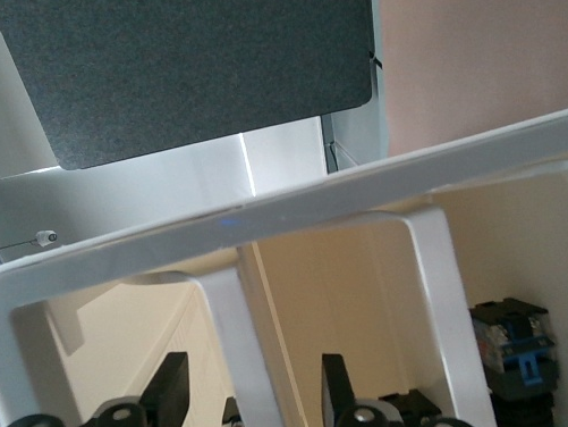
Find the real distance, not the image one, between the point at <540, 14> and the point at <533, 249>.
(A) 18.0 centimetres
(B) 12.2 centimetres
(A)

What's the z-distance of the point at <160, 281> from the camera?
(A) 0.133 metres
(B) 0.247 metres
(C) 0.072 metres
(A)

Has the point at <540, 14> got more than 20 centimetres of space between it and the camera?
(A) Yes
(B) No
(A)

